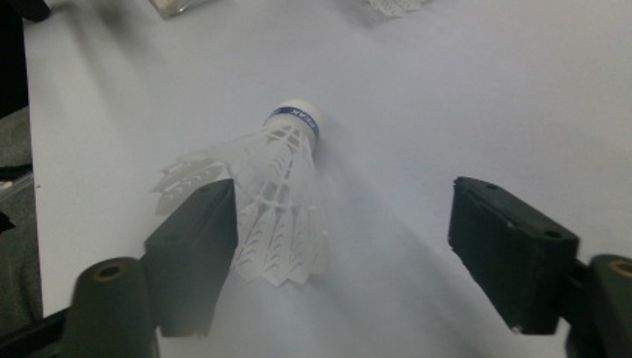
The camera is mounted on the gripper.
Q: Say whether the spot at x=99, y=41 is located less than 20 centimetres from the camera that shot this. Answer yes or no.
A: no
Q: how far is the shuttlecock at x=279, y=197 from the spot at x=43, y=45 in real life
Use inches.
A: Around 11.4 inches.
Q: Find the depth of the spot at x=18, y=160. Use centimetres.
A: The camera is 116.8 centimetres from the spot at x=18, y=160.
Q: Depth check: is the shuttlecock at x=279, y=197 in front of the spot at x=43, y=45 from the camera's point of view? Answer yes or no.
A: yes
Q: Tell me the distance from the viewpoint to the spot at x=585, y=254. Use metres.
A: I'd say 0.113 metres.
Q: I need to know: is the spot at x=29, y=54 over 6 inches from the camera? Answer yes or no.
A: yes
